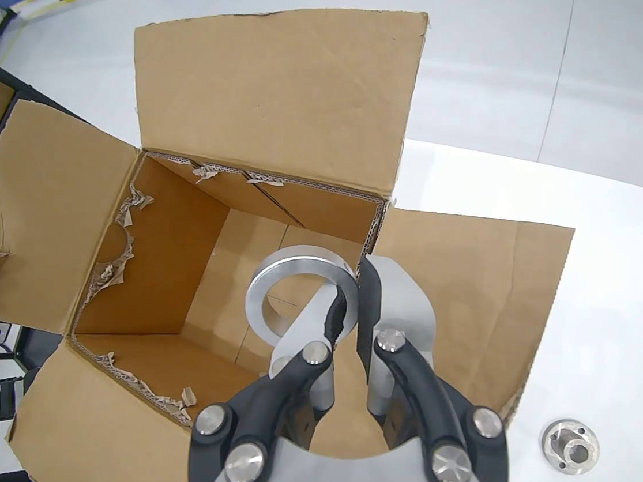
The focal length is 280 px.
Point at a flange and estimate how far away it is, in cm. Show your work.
Position in the image: (570, 440)
Edges: (542, 433), (597, 460)
Size in pixels = sqrt((597 - 542)^2 + (460 - 433)^2) = 61 px
Actual size: about 6.0 cm
Distance from the camera = focal length * actual size / size in pixels = 280 * 6.0 / 61 = 27.5 cm
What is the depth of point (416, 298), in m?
0.100
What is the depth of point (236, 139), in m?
0.264
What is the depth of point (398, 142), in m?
0.214
